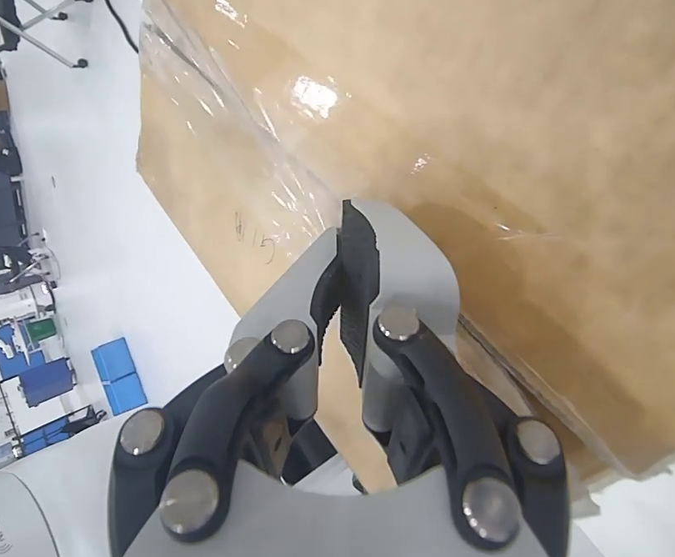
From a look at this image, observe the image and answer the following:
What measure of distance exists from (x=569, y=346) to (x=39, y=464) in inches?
20.75

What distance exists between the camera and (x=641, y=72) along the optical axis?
0.243 feet

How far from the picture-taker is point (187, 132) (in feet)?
0.742

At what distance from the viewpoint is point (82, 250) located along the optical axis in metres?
3.380

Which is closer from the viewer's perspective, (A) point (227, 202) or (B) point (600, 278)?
(B) point (600, 278)

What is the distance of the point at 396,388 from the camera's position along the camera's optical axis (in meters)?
0.086

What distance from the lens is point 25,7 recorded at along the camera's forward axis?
234.7cm

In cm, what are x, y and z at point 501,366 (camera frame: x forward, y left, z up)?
(12.3, -4.9, -2.7)

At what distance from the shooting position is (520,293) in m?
0.110

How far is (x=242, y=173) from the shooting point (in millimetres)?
197

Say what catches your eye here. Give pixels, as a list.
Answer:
- clear tape [314,98]

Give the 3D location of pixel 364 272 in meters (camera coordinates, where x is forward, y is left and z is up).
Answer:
(0.106, -0.006, 0.002)

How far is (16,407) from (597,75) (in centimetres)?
604.8

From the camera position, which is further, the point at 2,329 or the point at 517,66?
the point at 2,329

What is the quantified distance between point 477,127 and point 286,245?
10.8 centimetres

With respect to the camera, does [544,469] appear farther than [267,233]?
No

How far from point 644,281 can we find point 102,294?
3.824 meters

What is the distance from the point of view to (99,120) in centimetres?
238.4
